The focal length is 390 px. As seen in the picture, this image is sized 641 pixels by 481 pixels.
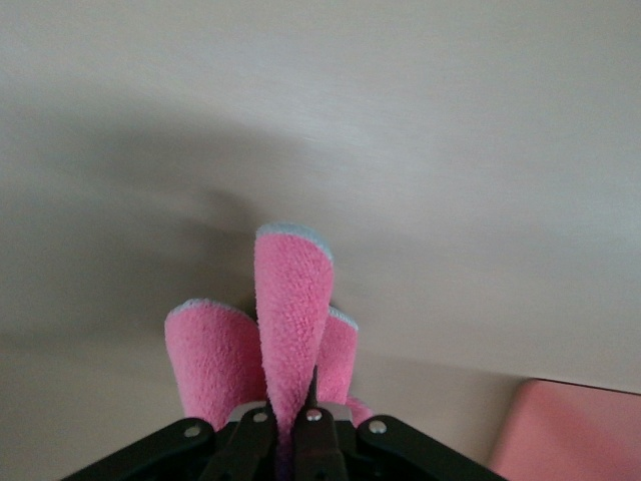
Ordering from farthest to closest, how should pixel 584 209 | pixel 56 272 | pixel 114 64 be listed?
pixel 584 209
pixel 56 272
pixel 114 64

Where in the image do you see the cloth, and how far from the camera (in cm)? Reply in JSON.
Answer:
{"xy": [290, 320], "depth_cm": 13.7}

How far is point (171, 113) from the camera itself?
21.5 cm

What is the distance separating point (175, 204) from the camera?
0.743 feet

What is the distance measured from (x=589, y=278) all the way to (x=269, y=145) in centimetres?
24.9

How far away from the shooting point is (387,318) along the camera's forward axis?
0.266 metres

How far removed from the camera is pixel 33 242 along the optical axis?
21.9 centimetres

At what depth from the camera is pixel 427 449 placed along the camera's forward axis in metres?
0.099

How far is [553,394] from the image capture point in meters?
0.283

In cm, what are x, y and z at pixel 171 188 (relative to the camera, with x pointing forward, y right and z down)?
(22.4, -8.8, -3.1)

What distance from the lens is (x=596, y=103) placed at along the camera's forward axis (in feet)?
0.825

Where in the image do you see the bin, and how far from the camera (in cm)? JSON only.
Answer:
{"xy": [570, 431], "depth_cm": 28.9}

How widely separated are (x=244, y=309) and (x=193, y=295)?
0.033 m

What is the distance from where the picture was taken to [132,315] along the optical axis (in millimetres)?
239

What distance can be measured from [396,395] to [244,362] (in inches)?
5.92

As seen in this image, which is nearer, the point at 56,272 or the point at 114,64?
the point at 114,64

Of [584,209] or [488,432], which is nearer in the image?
[584,209]

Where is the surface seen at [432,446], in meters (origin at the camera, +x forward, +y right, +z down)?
(0.101, 0.029, 0.054)

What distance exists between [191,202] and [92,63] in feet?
0.288
